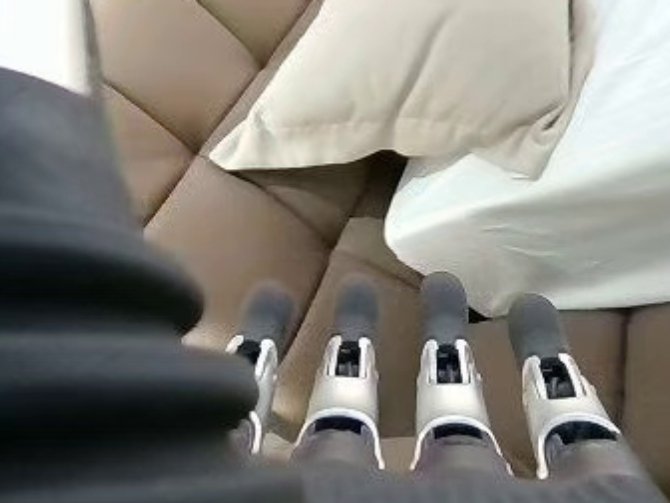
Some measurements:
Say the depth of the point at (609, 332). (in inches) 25.8 inches.
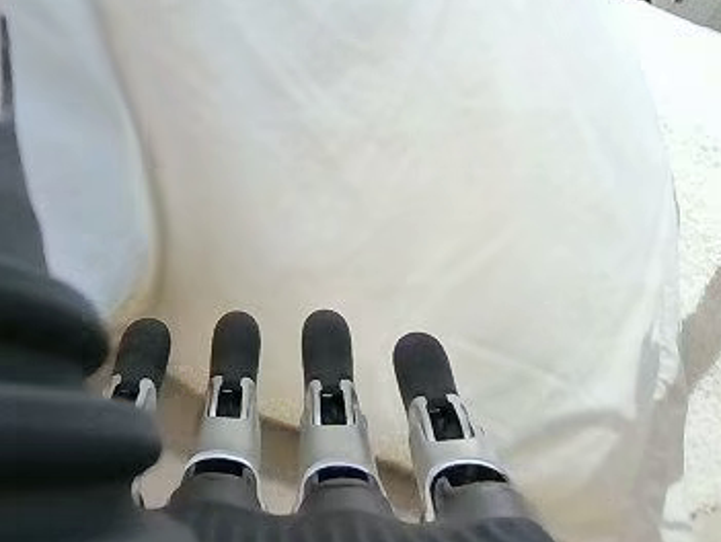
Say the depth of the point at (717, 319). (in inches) 17.6 inches.
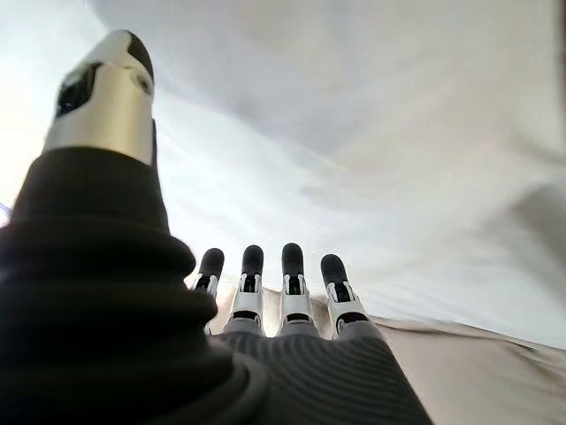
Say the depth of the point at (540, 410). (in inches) 15.5 inches.
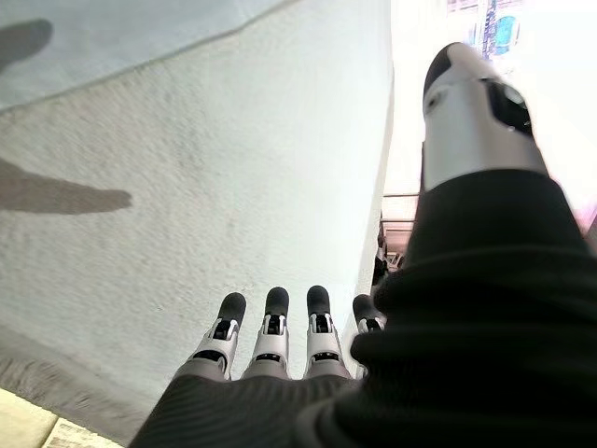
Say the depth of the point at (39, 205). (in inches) 8.2 inches.
